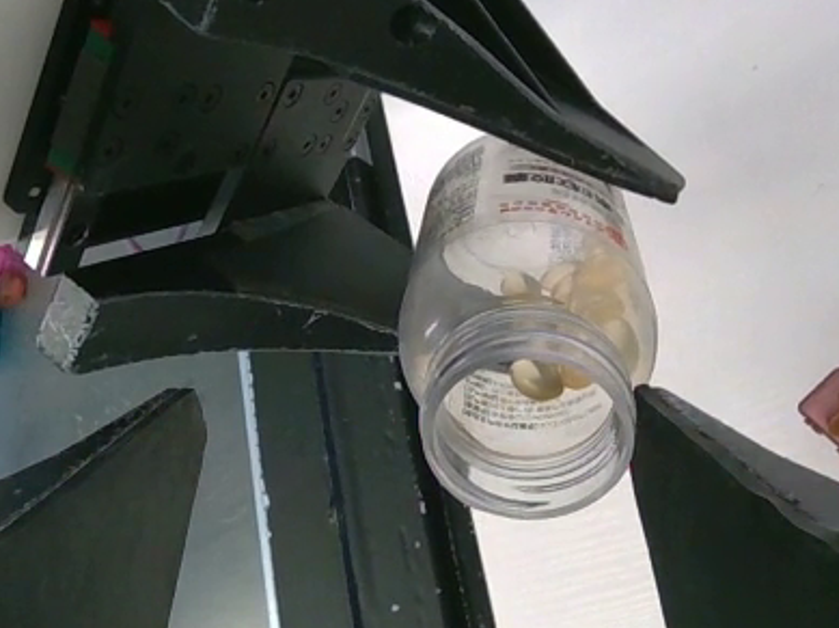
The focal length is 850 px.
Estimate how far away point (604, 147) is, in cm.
18.2
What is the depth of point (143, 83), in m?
0.148
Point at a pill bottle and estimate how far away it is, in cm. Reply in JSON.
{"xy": [527, 314], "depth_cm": 15.4}
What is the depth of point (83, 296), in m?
0.158
